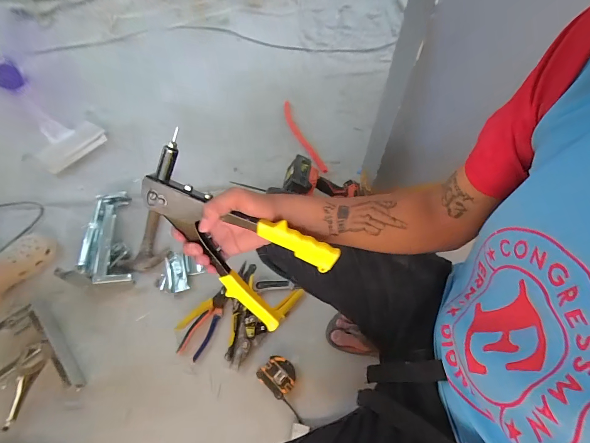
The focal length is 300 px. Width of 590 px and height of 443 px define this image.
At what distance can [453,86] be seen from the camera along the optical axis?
1.819 feet

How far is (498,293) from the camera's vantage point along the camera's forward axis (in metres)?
0.304

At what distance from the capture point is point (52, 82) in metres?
1.384

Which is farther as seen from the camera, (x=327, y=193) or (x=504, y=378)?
(x=327, y=193)

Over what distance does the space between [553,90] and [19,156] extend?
1.411m

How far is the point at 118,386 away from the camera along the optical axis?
652 millimetres

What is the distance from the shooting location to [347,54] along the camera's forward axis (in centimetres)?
130.5

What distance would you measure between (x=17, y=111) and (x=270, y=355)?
1.067 m

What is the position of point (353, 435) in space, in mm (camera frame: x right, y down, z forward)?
(71, 259, 358)

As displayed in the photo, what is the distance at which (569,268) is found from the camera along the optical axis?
212 millimetres

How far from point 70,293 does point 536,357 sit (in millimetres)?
915

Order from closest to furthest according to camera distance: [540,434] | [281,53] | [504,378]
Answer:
1. [540,434]
2. [504,378]
3. [281,53]

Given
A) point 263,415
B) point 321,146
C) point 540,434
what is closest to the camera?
point 540,434

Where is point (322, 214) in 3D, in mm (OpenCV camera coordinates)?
(38, -10, 403)

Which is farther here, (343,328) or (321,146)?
(321,146)

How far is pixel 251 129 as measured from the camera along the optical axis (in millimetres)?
1183

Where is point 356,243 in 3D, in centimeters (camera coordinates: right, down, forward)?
(8.9, 3.1, 42.4)

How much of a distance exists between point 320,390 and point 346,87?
3.585 feet

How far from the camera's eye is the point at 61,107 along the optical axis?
1.520 meters

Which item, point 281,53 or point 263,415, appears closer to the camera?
point 263,415

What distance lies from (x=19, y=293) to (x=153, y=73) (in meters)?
1.096

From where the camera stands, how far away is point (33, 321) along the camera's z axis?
0.676 metres

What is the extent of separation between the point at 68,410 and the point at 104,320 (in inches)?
7.35
